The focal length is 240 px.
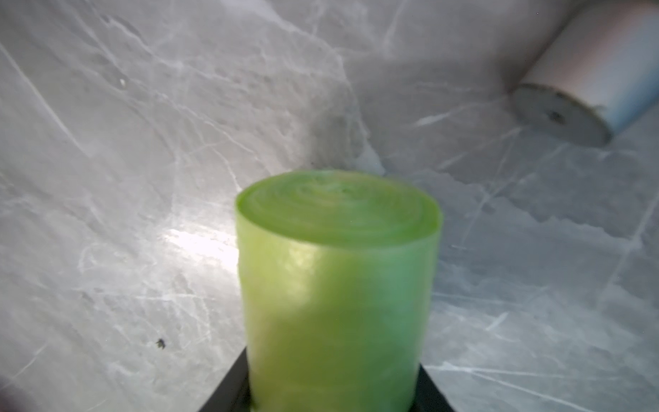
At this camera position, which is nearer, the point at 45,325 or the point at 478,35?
the point at 478,35

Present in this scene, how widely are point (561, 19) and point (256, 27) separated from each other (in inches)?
3.51

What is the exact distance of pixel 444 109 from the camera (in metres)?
0.078

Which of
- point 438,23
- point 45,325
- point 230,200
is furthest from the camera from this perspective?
point 45,325

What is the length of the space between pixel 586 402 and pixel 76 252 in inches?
9.57

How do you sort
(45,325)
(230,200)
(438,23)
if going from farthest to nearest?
(45,325), (230,200), (438,23)

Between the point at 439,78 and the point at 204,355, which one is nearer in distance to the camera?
the point at 439,78

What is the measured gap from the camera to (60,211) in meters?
0.098

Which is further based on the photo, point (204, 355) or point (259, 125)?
point (204, 355)

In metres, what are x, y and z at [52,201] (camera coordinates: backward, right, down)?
(-0.097, -0.114, -0.002)

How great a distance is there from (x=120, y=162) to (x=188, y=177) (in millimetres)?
26

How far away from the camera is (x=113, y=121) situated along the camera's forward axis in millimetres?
85

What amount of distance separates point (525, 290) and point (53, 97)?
191 millimetres

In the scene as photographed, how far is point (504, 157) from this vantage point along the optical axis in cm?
8.2

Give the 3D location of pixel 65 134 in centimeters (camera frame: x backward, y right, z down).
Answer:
(-8.7, -9.9, -2.5)

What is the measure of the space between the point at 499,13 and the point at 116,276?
171mm

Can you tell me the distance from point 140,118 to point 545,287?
0.166 meters

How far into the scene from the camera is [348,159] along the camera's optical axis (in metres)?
0.085

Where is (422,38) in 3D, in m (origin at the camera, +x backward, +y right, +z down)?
(-0.072, 0.028, -0.047)

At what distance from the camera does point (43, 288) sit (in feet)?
0.367

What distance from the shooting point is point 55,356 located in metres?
0.127

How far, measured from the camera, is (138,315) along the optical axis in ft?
0.374

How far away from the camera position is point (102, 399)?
0.136m
